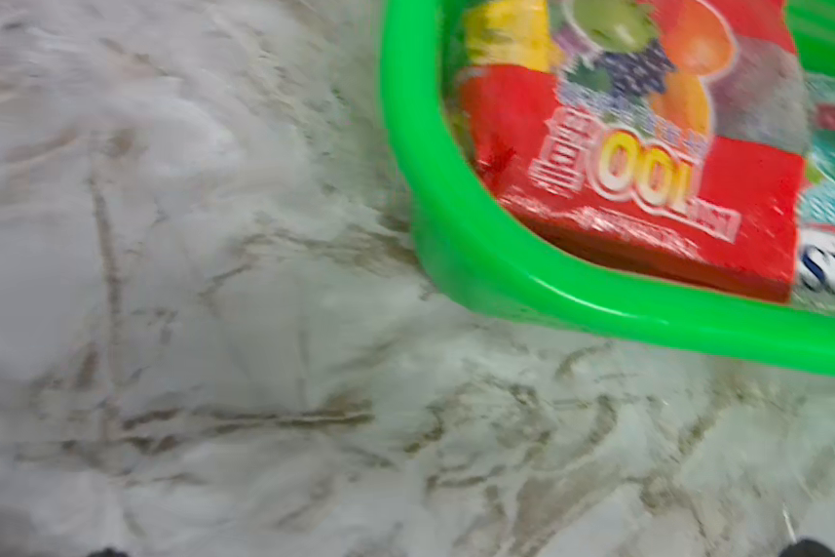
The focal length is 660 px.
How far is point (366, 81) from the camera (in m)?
0.284
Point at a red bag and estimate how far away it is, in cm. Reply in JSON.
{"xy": [631, 99], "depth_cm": 24.4}
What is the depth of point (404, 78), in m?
0.170
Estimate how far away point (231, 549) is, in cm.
19.3
